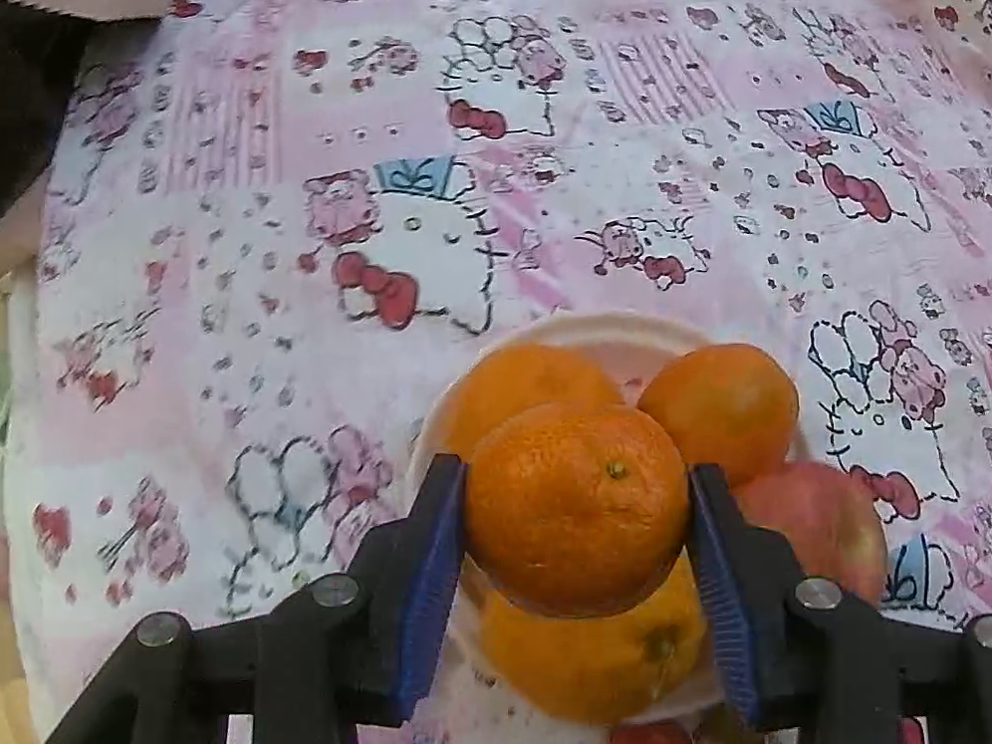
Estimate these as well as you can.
For the reddish apple and the bigger orange at column 573, row 492, which is farther from the camera?
a. the reddish apple
b. the bigger orange
a.
To grasp the bigger orange at column 573, row 492, what opening width is needed?
a. 0.040 metres
b. 0.011 metres
c. 0.021 metres
a.
What is the true 3D distance from the bigger orange at column 573, row 492 to the reddish apple at column 817, row 506?
a. 0.076 metres
b. 0.144 metres
c. 0.021 metres
d. 0.040 metres
b.
